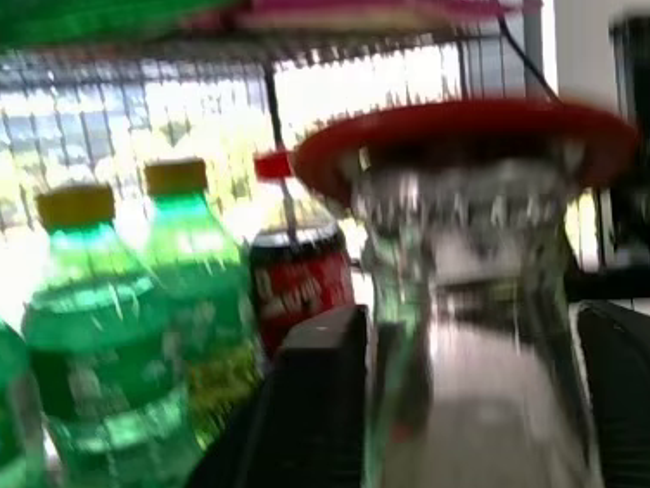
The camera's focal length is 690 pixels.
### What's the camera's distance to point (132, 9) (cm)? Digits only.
19.3

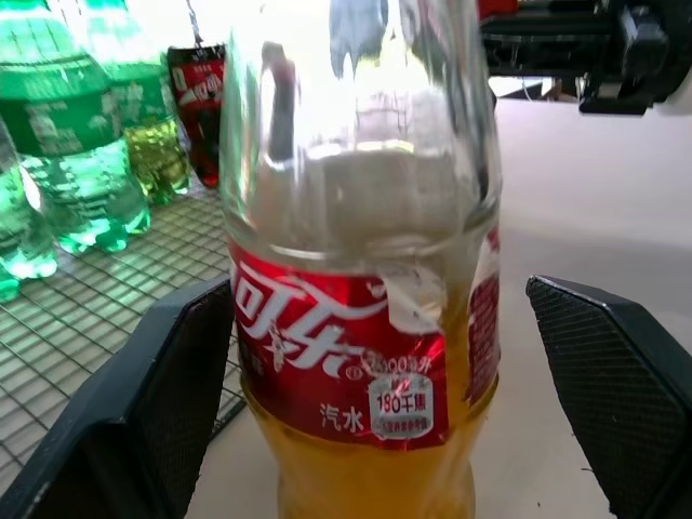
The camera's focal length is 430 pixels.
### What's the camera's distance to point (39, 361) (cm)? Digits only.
20.2

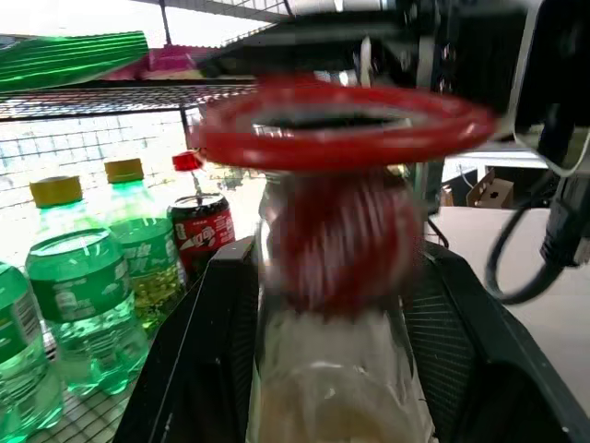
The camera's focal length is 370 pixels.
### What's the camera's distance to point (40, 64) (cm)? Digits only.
14.4

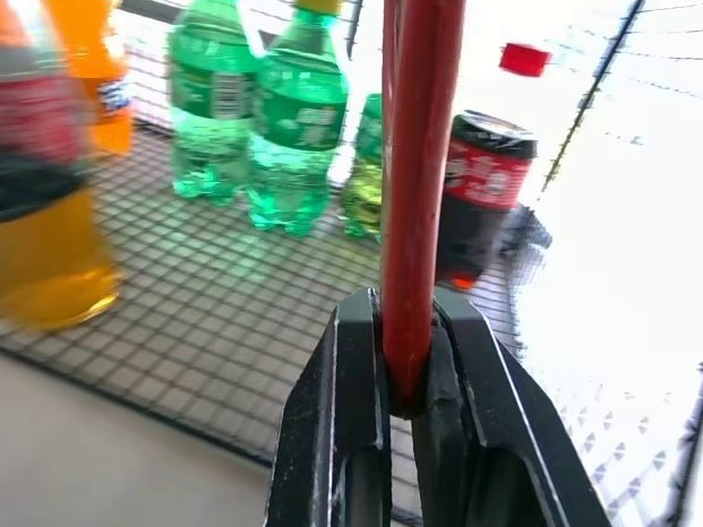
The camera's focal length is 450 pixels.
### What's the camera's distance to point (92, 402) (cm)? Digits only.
18.7

